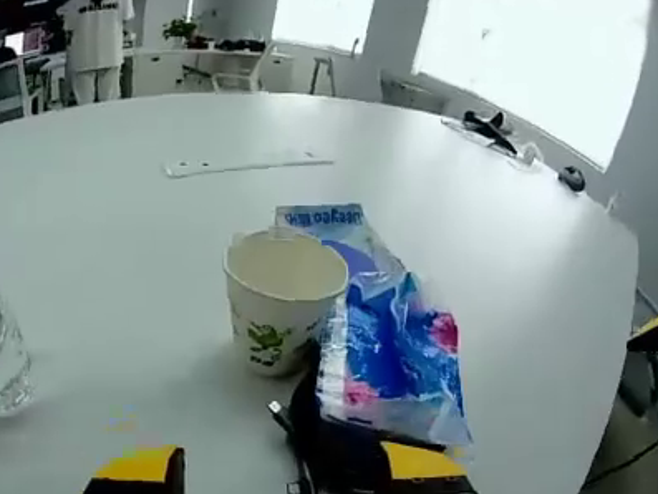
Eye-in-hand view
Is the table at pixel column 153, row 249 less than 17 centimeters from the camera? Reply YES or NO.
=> NO
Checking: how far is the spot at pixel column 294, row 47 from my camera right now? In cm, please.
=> 355.4
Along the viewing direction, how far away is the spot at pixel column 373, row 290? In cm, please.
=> 27.4
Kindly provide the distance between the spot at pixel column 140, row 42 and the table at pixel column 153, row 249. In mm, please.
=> 5543
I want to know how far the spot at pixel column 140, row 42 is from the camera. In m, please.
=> 4.070
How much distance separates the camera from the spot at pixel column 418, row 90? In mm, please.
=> 2415
